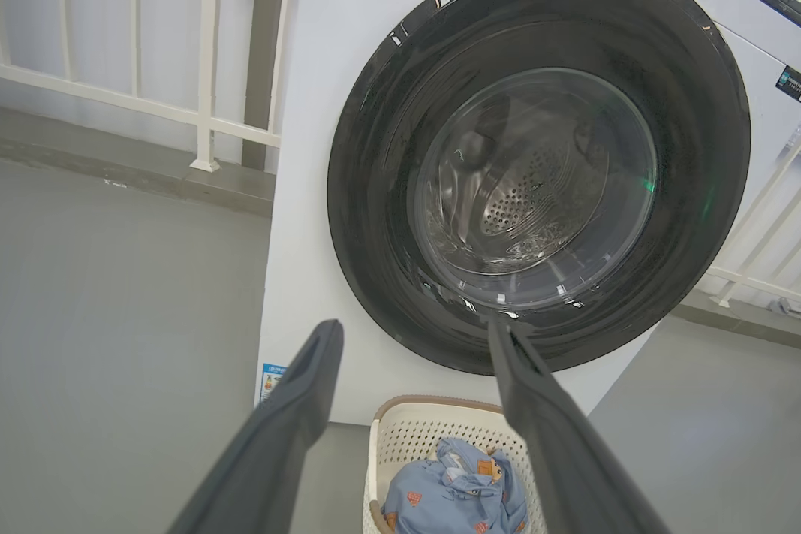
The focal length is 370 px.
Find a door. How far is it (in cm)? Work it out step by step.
Pixel: (374, 188)
Edge pixels: (327, 187), (743, 187)
Span in the image = 743 − 327 = 416 px
Physical span ≈ 46.0 cm
Depth = focal length × physical span ÷ span in the image = 370 × 46.0 ÷ 416 = 40.9 cm
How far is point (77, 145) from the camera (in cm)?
103.2
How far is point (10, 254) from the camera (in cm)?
70.6
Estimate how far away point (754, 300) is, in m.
1.75
